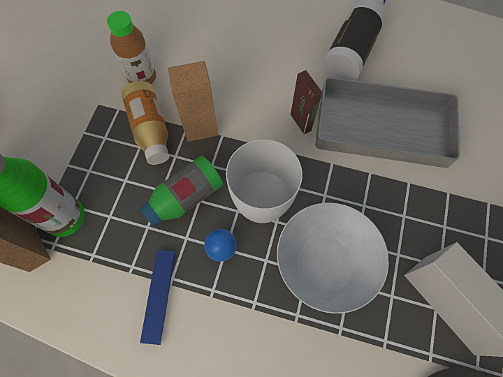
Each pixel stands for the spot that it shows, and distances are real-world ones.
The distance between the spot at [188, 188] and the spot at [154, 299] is 13.9 centimetres.
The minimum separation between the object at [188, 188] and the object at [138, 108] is 3.0 centimetres.
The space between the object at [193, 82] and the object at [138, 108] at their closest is 2.2 centimetres.
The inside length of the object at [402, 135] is 18.5 centimetres.
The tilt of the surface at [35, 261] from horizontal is 90 degrees.
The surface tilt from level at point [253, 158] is 84 degrees.
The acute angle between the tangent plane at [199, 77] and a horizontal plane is 0 degrees.
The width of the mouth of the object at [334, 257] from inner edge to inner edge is 12.4 centimetres.
